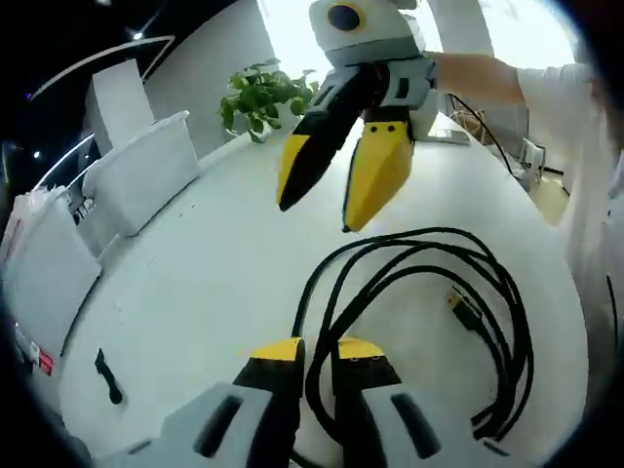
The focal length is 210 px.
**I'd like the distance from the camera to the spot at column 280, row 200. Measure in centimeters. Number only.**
12.0

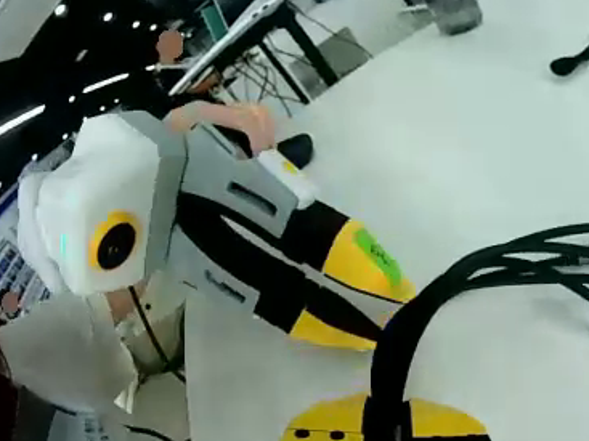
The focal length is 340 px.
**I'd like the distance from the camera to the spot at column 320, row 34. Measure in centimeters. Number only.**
175.1

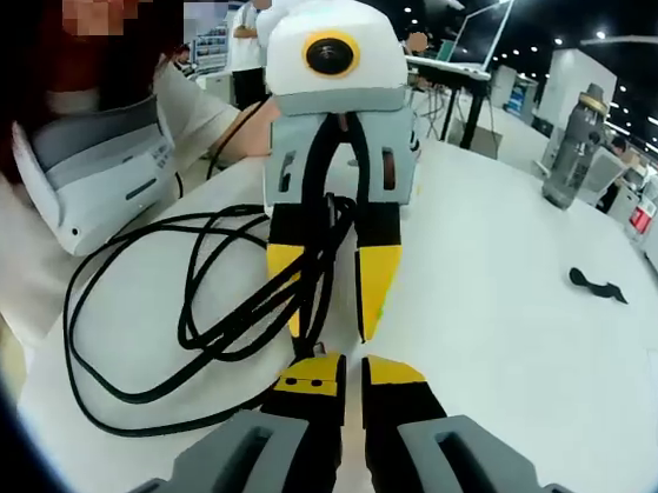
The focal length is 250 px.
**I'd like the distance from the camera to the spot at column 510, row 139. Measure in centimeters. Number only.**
133.5

